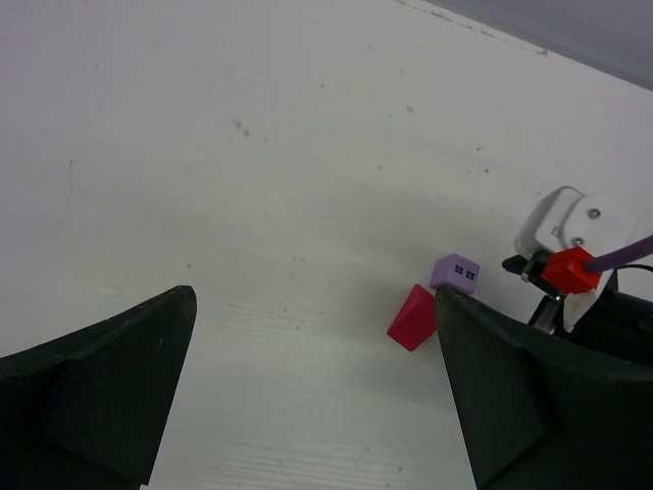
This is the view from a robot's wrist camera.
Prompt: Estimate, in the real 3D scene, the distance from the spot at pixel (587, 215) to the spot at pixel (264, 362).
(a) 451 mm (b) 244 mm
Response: b

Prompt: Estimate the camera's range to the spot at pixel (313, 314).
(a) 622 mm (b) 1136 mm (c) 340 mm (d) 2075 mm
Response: c

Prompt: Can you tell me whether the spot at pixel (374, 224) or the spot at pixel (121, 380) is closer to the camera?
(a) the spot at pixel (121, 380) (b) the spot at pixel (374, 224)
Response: a

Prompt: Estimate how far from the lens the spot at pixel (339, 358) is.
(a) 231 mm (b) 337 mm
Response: b

